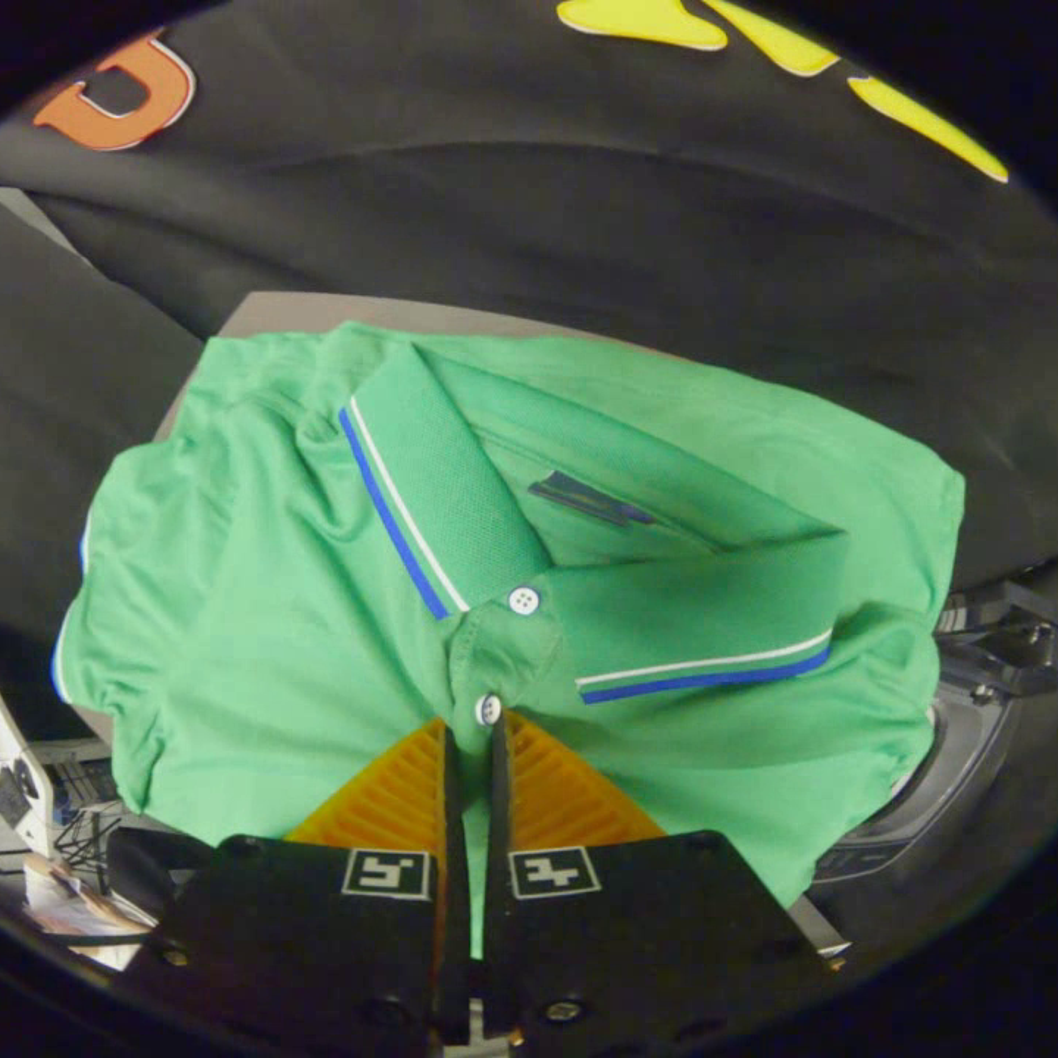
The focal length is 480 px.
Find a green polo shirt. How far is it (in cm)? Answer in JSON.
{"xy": [294, 617], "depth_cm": 16.4}
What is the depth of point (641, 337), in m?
0.663
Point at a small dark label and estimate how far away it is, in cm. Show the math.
Location: (588, 498)
Opposite edges: (541, 480), (650, 524)
Span in pixels = √((650 - 541)² + (524 - 480)²) = 118 px
Actual span ≈ 4.0 cm
Depth = focal length · actual span / span in pixels = 480 · 4.0 / 118 = 16.3 cm
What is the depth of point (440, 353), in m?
0.180
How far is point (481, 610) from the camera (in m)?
0.150
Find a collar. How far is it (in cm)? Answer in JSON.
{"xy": [438, 485], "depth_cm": 15.4}
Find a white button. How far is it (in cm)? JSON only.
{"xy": [488, 710], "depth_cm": 14.0}
